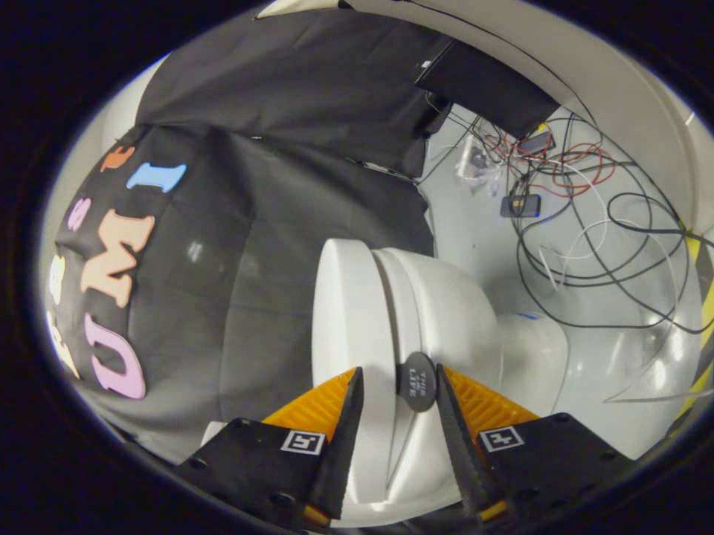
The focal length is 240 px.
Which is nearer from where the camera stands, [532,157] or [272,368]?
[532,157]

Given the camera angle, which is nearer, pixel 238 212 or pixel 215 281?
pixel 215 281

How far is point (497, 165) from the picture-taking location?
503mm

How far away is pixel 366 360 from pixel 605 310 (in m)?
0.372

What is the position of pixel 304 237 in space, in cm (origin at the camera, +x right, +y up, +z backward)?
(-17.1, 11.1, -77.1)

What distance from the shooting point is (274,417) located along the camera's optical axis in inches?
3.18

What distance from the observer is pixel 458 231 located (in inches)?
26.79

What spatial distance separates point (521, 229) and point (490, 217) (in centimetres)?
12.4

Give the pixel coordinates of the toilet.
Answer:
(442, 312)

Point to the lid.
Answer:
(345,327)

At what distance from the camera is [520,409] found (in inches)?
2.71

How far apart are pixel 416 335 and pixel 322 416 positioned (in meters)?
0.089

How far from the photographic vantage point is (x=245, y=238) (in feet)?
2.310

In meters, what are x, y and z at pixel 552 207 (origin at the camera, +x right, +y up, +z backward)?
(0.367, 0.142, -0.346)

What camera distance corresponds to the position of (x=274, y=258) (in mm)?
711

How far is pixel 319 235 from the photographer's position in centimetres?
79.2

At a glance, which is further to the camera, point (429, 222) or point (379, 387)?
point (429, 222)

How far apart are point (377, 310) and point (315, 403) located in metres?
0.082

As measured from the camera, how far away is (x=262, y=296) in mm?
653
